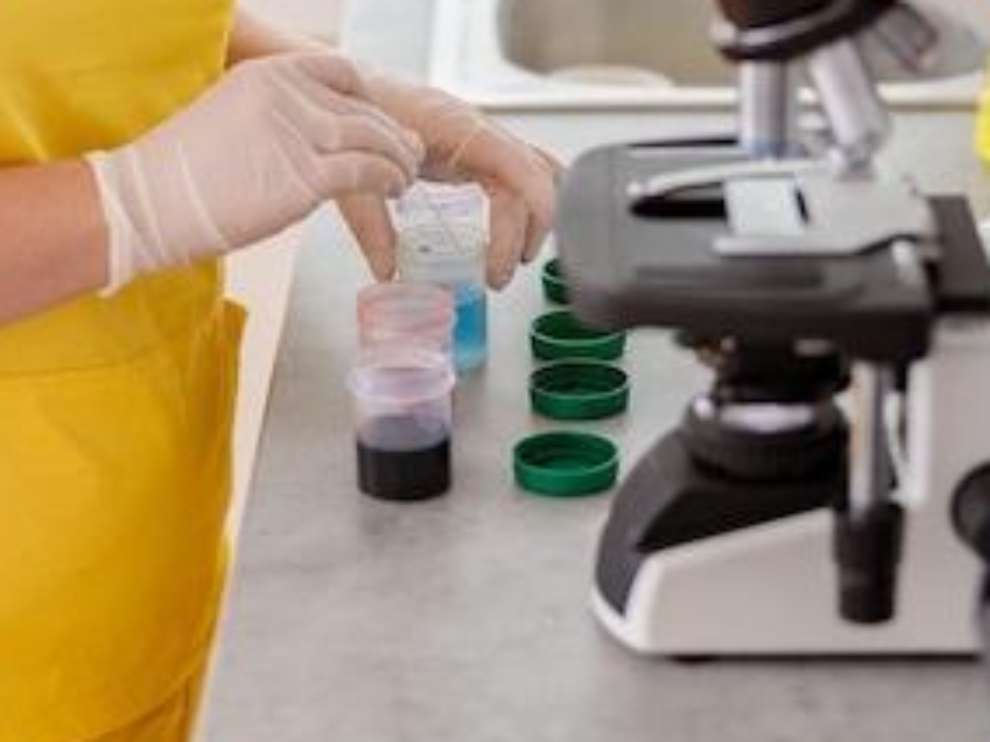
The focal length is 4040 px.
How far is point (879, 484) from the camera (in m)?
1.76
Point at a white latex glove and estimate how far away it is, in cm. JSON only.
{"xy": [250, 162], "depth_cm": 191.0}
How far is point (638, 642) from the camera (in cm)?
180.5
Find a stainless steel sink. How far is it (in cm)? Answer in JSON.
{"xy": [599, 19], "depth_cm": 291.5}
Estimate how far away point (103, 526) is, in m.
2.00
